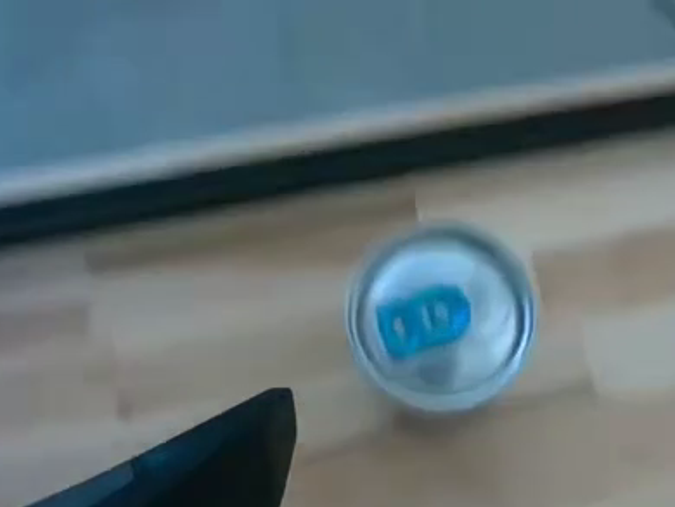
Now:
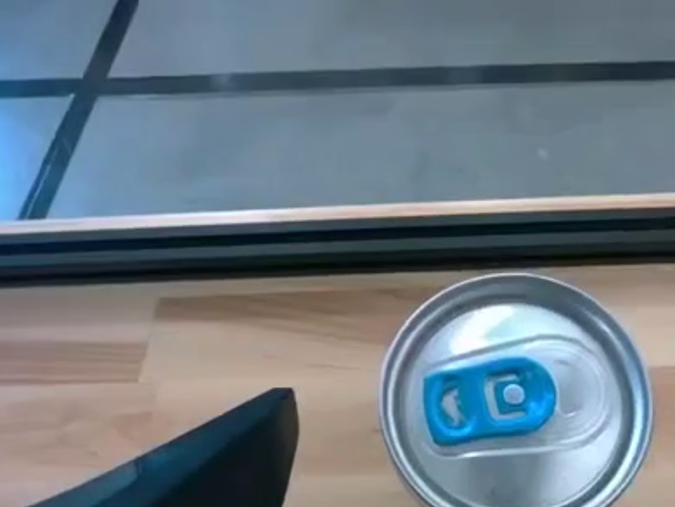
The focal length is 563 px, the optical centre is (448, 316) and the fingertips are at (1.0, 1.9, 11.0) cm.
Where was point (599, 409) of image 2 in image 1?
[501, 312]
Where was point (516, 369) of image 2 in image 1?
[441, 296]
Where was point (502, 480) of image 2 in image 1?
[441, 371]
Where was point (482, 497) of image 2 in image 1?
[429, 386]
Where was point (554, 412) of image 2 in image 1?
[470, 320]
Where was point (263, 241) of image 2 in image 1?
[173, 186]
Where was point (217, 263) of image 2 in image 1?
[133, 214]
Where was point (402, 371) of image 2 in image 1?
[359, 314]
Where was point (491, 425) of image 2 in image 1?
[430, 338]
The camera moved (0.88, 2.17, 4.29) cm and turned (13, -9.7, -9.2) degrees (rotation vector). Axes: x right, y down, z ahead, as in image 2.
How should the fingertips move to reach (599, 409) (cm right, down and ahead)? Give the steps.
Same point in image 1: (501, 312)
Lens distortion: small
With the camera's turn undone = (501, 312) rotated by (-13, 9.7, 9.2) degrees = (592, 461)
Shift in y = 461 - 409 = 52 px
Pixels from centre = 461 - 316 = 145 px
Depth = (focal length · move down - pixels from centre · move ahead) / shift = (563 · 2.17 - 145 · 4.29) / 52 = (1221.71 - 622.05) / 52 = 599.66 / 52 = 11.5 cm
Right of the camera = (x - centre x) · depth / focal length = (599 - 448) · 11.5 / 563 = 3.1 cm
Down from the camera = (y - centre y) · depth / focal length = (409 - 316) · 11.5 / 563 = 1.9 cm
Offset = (right, down, depth) - fingertips = (3.1, 1.9, 11.5) - (1.0, 1.9, 11.0) = (2.1, 0.0, 0.5) cm
Between the fingers? maybe
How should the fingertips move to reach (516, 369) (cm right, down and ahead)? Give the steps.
Same point in image 1: (441, 296)
Lens distortion: small
With the camera's turn undone = (441, 296) rotated by (-13, 9.7, 9.2) degrees = (531, 432)
Shift in y = 432 - 369 = 63 px
Pixels from centre = 432 - 316 = 116 px
Depth = (focal length · move down - pixels from centre · move ahead) / shift = (563 · 2.17 - 116 · 4.29) / 63 = (1221.71 - 497.64) / 63 = 724.07 / 63 = 11.5 cm
Right of the camera = (x - centre x) · depth / focal length = (516 - 448) · 11.5 / 563 = 1.4 cm
Down from the camera = (y - centre y) · depth / focal length = (369 - 316) · 11.5 / 563 = 1.1 cm
Offset = (right, down, depth) - fingertips = (1.4, 1.1, 11.5) - (1.0, 1.9, 11.0) = (0.4, -0.8, 0.5) cm
Between the fingers? maybe
